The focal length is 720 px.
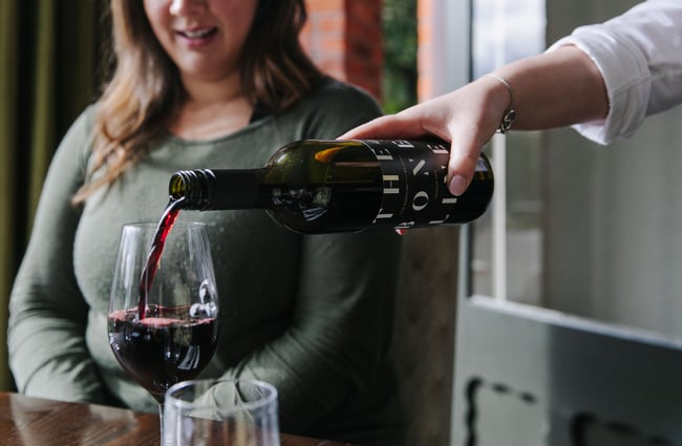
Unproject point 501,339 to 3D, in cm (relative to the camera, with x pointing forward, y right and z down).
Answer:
(168, 37, 27)

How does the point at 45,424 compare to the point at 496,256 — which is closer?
the point at 45,424

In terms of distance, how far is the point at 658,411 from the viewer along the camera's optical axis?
1.36 m

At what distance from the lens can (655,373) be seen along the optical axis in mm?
1347

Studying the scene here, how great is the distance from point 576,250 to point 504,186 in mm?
272

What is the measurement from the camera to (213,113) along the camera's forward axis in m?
1.24

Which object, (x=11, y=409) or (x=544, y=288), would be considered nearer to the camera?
(x=11, y=409)

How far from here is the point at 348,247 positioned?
103 cm

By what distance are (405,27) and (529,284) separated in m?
4.59

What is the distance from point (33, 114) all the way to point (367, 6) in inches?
68.1

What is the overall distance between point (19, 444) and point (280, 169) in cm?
35

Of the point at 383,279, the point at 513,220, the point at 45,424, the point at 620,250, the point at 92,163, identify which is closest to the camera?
the point at 45,424

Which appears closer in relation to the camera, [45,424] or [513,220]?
[45,424]

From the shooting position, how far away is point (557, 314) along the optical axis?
63.4 inches

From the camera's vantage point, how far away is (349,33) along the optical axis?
2908mm

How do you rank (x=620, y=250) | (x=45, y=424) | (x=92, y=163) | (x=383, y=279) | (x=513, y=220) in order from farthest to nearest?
(x=513, y=220)
(x=620, y=250)
(x=92, y=163)
(x=383, y=279)
(x=45, y=424)

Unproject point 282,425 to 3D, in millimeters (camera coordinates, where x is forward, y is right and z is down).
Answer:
(978, -79, 274)

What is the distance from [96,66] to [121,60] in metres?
0.61

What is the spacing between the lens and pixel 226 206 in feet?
2.07

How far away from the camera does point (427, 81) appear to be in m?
2.22

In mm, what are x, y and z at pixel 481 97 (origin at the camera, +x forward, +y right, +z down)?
(730, 142, -127)

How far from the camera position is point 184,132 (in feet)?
4.07

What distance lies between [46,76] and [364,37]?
5.31ft
